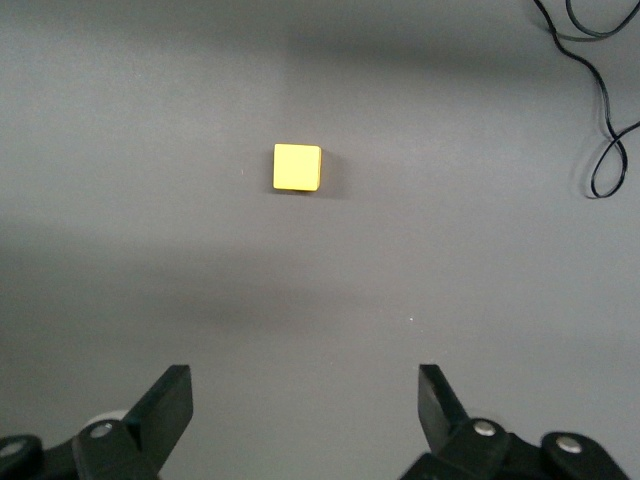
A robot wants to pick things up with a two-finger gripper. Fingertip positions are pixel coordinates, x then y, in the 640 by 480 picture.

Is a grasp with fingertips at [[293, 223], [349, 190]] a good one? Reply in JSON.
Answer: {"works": false, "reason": "misses"}

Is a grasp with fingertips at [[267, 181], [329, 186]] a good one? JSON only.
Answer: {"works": true}

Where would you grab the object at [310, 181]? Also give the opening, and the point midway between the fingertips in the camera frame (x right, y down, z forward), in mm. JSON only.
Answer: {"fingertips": [[269, 166], [328, 167]], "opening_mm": 71, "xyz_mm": [-29, -89, 466]}

